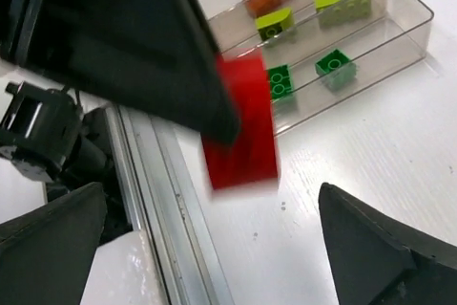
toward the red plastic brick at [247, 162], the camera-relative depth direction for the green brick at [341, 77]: closer
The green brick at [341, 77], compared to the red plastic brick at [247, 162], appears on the right side in the image.
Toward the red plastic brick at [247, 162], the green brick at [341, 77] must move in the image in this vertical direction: down.
